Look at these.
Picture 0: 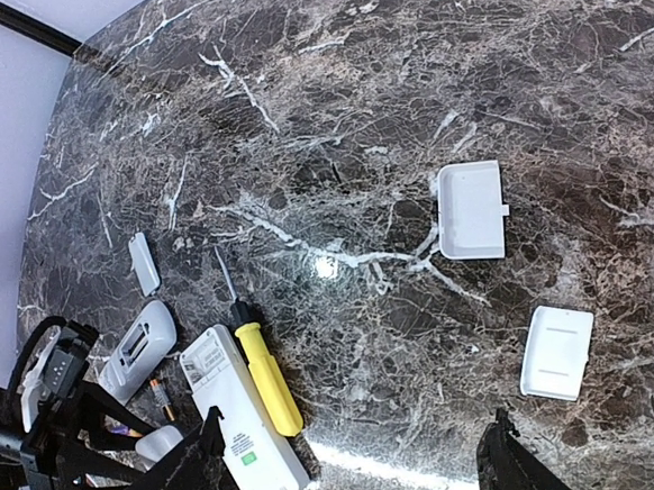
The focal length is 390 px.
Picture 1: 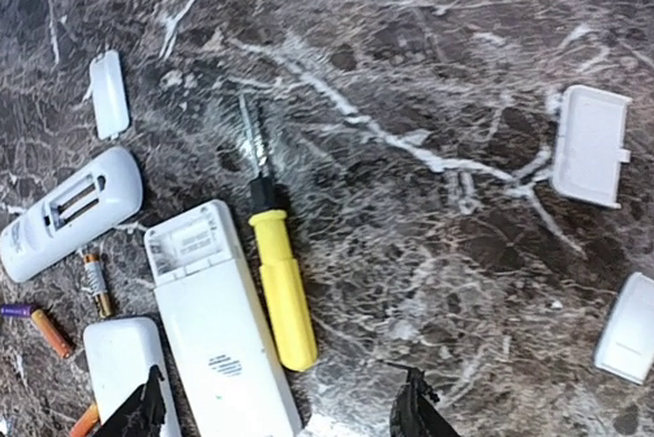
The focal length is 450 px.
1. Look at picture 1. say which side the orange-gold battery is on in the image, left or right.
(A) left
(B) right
A
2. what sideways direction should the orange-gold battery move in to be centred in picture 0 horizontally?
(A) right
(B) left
A
